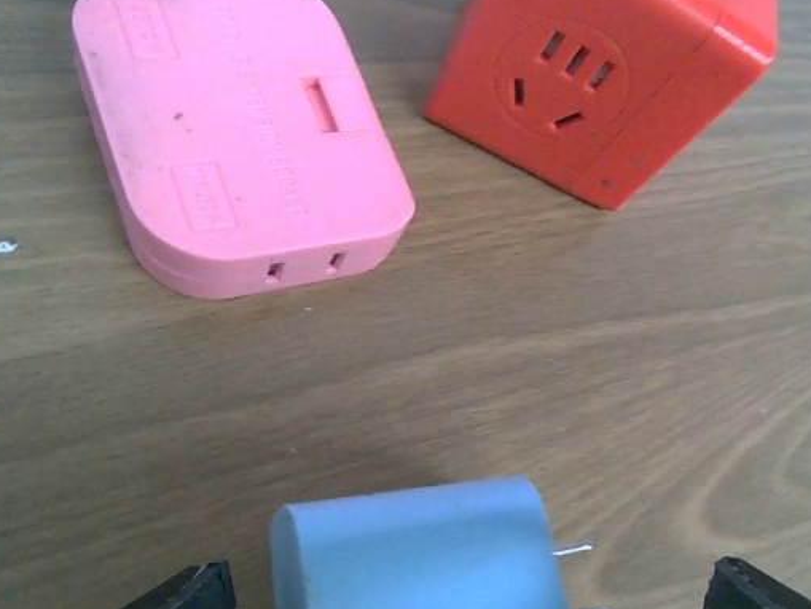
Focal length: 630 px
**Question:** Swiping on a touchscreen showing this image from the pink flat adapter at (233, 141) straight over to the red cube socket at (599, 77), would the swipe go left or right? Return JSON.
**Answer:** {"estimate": "right"}

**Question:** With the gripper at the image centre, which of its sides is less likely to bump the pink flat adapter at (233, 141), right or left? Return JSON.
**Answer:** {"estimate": "right"}

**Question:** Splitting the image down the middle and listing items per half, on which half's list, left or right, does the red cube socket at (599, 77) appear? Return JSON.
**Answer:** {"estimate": "right"}

